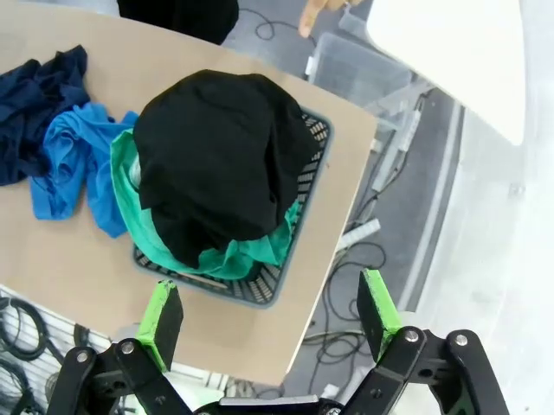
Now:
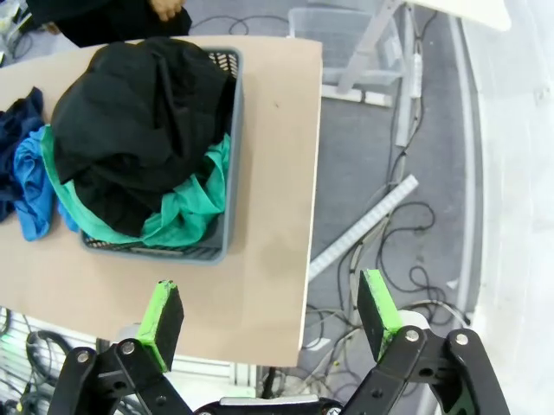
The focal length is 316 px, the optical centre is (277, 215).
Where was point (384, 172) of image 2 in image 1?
[354, 210]
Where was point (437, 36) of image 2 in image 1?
[440, 100]
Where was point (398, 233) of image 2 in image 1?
[350, 266]
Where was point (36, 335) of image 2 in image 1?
[8, 303]
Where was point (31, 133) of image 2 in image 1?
[76, 108]
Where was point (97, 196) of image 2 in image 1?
[173, 228]
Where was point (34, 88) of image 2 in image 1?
[79, 47]
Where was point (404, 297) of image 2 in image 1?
[340, 323]
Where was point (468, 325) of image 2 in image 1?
hidden
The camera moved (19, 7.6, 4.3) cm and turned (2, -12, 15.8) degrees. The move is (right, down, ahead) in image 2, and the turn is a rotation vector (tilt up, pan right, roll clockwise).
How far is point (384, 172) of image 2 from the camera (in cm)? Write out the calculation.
In image 1: (354, 210)
Lens distortion: too large to triangulate
Depth by eye ≈ 144.7 cm
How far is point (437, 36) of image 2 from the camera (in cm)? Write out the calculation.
In image 1: (440, 100)
Lens distortion: too large to triangulate
Depth by eye ≈ 145.0 cm
